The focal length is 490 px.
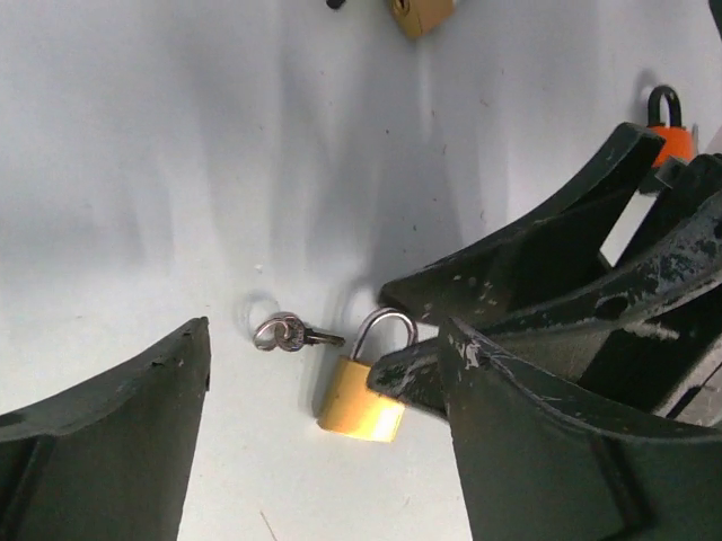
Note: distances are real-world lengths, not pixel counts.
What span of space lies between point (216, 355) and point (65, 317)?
0.173 feet

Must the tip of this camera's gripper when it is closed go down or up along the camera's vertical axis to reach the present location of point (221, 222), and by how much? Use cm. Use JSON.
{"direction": "up", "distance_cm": 3.7}

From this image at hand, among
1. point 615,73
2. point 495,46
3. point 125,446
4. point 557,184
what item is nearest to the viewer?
point 125,446

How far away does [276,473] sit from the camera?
0.20 metres

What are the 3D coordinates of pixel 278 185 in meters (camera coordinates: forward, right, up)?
(0.189, -0.033, 0.033)

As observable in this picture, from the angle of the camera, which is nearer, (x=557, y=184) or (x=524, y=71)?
(x=524, y=71)

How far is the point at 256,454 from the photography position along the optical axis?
190mm

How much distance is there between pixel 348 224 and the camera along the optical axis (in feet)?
0.68

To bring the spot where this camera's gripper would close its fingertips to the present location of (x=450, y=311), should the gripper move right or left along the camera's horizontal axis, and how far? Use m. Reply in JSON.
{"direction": "right", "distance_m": 0.050}

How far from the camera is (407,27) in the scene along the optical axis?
8.45 inches

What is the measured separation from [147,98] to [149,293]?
0.07m

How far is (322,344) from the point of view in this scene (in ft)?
0.67

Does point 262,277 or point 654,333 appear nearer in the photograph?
point 654,333

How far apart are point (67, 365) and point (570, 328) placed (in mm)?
156

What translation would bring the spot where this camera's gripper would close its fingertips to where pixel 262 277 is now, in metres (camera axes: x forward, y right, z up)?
(0.039, -0.027, 0.016)

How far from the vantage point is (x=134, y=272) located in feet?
0.53

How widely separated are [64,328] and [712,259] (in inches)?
7.31

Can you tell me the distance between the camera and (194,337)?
0.400 ft

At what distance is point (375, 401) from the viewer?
0.20 metres

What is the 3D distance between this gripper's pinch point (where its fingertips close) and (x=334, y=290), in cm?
5.8

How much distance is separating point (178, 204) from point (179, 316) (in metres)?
0.04

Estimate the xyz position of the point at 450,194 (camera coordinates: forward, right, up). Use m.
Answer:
(0.240, 0.043, 0.037)

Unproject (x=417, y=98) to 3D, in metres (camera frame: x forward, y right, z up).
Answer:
(0.226, 0.026, 0.079)

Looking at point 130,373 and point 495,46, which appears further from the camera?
point 495,46

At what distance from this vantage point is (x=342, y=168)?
0.20m

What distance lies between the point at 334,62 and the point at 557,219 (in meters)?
0.11

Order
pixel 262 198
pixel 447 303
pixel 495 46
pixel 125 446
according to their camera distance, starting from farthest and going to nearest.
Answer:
pixel 495 46 > pixel 447 303 > pixel 262 198 > pixel 125 446
